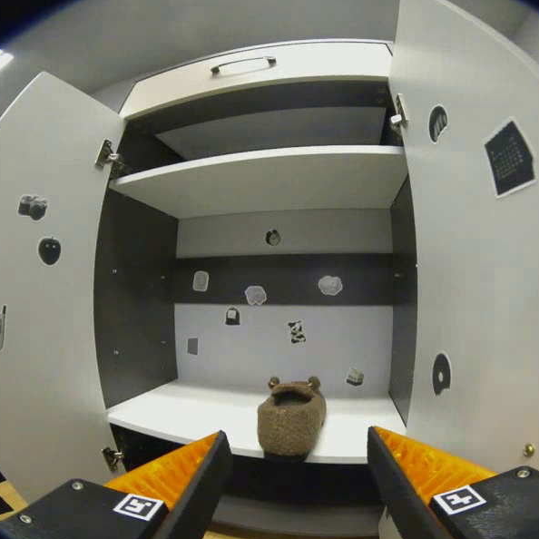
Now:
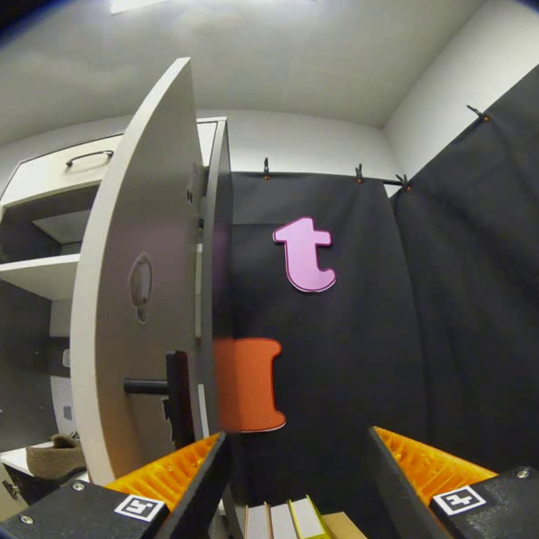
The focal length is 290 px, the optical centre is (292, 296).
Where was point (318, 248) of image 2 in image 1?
hidden
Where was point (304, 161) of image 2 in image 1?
hidden
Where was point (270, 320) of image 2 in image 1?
hidden
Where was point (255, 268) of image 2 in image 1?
hidden
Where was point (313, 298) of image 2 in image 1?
hidden
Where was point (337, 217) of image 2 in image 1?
hidden
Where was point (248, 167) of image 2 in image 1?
hidden
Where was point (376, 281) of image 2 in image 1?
hidden
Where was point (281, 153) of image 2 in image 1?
hidden
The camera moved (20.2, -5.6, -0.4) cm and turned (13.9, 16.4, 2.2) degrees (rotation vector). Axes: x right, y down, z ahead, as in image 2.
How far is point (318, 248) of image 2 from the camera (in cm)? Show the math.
Match in image 1: hidden, so can't triangulate
Depth ≈ 93.5 cm
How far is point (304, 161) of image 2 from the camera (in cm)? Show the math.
Match in image 1: hidden, so can't triangulate
Depth ≈ 158.2 cm
